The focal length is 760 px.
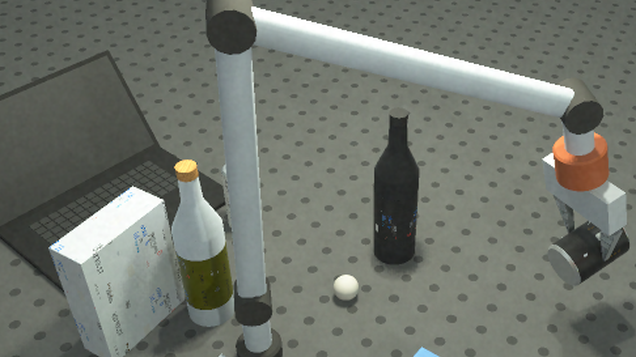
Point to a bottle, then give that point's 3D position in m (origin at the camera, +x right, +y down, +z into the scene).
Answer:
(202, 253), at (-0.171, 0.112, 1.163)

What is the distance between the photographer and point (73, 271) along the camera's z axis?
3.620 feet

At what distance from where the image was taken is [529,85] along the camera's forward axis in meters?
0.941

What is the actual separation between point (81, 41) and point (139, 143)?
1.823 ft

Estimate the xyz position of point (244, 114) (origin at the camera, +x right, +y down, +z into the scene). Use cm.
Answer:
(-8.5, -7.5, 90.7)

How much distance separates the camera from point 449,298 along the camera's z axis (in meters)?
1.285

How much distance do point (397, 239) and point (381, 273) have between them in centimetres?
7.0

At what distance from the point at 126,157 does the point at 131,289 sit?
1.552ft

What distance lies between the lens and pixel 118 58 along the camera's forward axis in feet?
6.434

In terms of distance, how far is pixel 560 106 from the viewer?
956 millimetres

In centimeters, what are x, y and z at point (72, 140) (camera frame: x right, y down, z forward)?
(-47.0, -7.3, 153.7)

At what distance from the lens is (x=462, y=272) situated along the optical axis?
52.40 inches

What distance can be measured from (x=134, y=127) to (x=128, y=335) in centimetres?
53.0

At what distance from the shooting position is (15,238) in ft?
4.710

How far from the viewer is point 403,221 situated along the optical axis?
4.238ft
